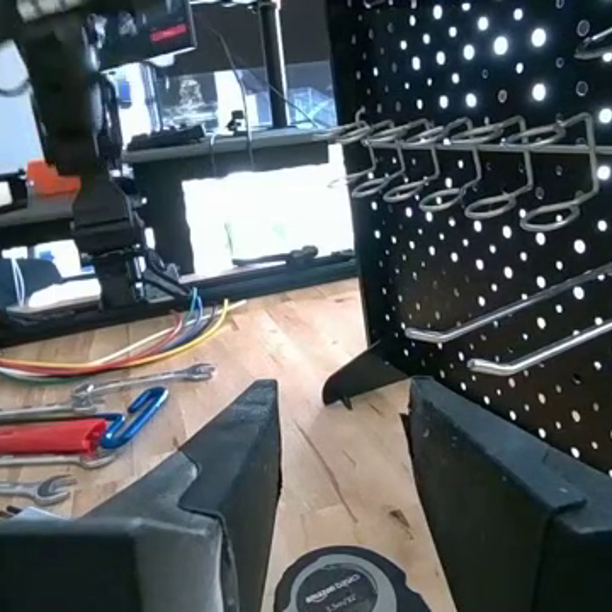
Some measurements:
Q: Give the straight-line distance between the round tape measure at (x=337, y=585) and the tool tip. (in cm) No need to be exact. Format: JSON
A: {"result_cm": 18}
